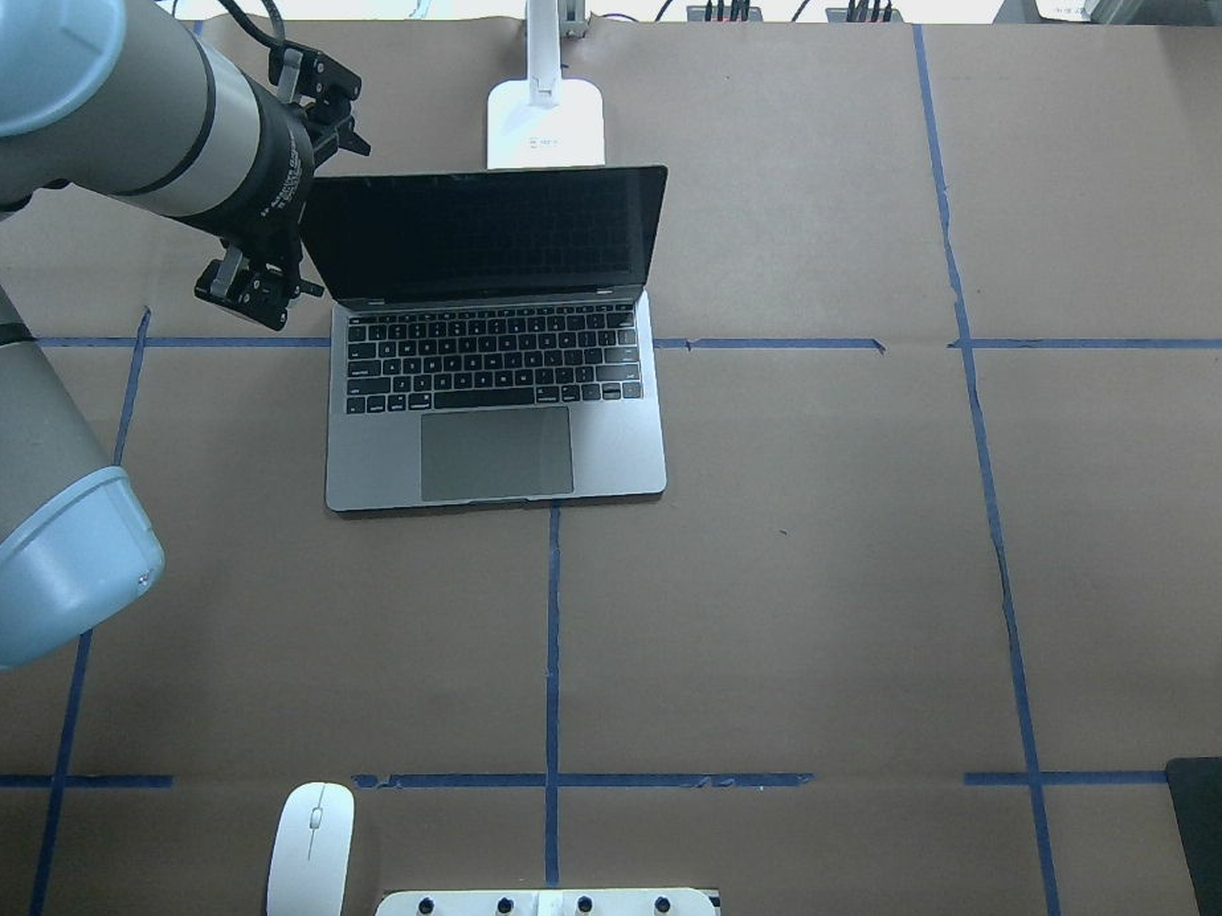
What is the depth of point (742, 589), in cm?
81.5
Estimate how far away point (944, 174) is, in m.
0.97
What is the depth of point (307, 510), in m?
0.83
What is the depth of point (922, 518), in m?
0.84
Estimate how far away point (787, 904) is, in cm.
72.4
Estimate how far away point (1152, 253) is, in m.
0.94
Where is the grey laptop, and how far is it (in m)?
(486, 334), 0.893 m
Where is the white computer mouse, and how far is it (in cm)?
(310, 861), 71.0 cm
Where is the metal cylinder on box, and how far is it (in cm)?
(1110, 0), 107.7 cm
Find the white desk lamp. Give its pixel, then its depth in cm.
(547, 118), 96.8 cm
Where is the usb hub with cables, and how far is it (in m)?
(739, 8), 1.124 m
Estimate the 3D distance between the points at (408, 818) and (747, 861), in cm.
27.3
